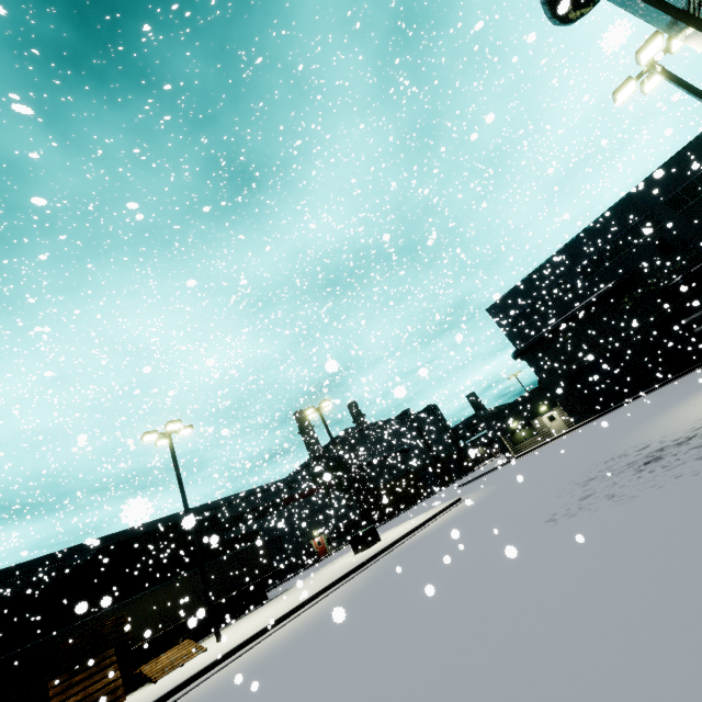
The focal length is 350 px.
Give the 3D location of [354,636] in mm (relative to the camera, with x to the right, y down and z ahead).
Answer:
(74, 5536, 6801)

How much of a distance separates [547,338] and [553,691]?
37.6 meters

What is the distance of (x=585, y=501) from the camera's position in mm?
7590

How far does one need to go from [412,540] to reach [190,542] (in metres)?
20.0

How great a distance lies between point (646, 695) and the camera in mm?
2305

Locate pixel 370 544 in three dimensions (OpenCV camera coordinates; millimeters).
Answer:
(1166, 11755, 21312)

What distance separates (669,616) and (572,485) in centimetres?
810

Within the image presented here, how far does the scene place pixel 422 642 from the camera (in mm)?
4938

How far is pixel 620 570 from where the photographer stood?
4031 mm

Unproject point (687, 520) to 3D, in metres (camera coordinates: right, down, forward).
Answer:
(4.16, 2.10, 4.34)

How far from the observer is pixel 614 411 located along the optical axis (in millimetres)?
29312

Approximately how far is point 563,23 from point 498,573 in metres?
18.7

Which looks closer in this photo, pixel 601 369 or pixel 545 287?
pixel 601 369

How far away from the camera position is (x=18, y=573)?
27.0m

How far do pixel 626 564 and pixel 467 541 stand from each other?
6.56 meters

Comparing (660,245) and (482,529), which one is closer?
(482,529)

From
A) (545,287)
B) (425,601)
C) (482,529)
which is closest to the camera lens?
(425,601)

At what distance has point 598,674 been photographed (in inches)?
106

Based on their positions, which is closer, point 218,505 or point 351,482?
point 351,482

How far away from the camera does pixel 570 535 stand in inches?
237

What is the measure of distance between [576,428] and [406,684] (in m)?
34.8

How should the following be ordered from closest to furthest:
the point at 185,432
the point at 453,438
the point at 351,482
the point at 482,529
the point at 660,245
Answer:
the point at 482,529 < the point at 185,432 < the point at 351,482 < the point at 660,245 < the point at 453,438

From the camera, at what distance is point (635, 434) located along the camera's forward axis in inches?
497
